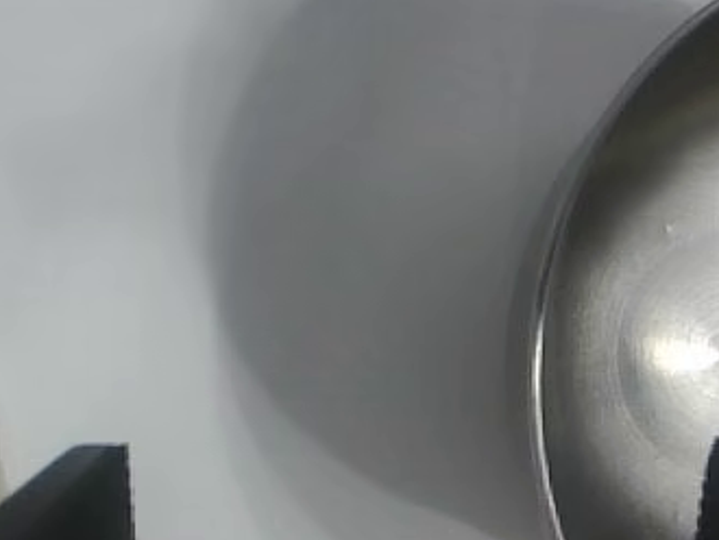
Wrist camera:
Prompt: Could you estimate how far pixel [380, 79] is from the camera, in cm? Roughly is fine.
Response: 33 centimeters

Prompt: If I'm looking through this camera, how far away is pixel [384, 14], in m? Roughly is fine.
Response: 0.33 meters

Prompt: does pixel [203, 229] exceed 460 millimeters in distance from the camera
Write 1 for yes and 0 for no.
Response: 0

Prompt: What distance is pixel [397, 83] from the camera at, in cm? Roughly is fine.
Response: 33 centimeters

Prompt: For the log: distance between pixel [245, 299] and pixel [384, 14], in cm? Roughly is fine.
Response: 9 centimeters

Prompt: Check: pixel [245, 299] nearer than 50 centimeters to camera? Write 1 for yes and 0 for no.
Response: 1

